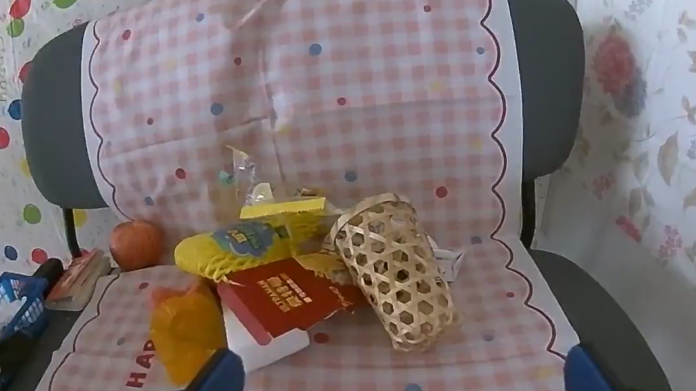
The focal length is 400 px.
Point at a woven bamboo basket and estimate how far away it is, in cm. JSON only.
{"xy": [397, 285], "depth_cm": 33.4}
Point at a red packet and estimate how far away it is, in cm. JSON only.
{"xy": [288, 301], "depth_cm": 33.1}
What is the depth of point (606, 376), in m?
0.09
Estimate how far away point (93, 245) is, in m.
0.58
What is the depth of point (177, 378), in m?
0.30
